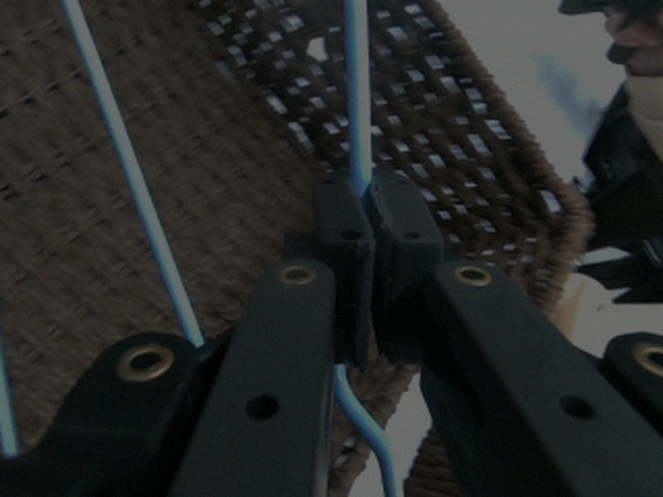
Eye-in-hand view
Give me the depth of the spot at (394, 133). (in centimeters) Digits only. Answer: 21.7
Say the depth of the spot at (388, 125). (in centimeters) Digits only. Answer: 21.6
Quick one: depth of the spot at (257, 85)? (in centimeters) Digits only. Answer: 24.8
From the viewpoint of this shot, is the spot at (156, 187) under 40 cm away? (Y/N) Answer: Y.
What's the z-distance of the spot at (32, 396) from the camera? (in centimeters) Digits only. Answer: 16.6
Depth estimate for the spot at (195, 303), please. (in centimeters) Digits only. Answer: 20.8
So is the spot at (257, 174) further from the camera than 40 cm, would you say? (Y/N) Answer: N.
